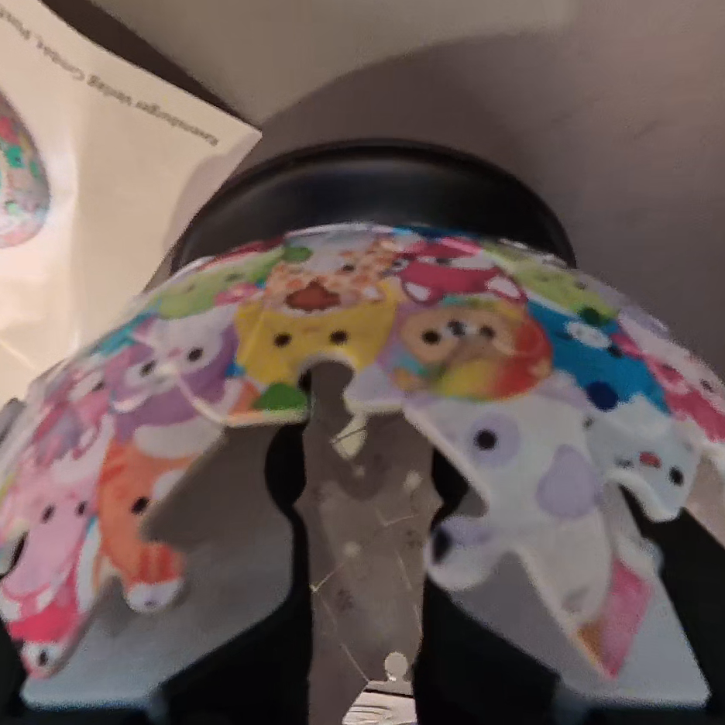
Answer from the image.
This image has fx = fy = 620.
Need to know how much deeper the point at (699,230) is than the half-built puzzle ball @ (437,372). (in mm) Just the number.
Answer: 72
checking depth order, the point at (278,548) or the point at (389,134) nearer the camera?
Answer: point at (278,548)
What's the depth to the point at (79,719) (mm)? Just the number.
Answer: 59
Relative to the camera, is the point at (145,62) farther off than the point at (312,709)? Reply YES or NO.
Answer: NO
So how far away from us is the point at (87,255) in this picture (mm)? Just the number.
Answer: 131
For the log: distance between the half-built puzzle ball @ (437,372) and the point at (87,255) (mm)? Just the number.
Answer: 100
